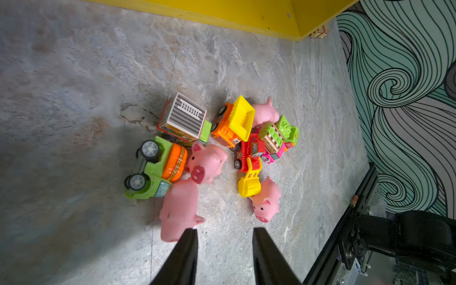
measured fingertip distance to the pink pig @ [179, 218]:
47 millimetres.
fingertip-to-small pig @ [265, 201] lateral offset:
46 millimetres right.
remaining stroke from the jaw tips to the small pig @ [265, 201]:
74 millimetres.
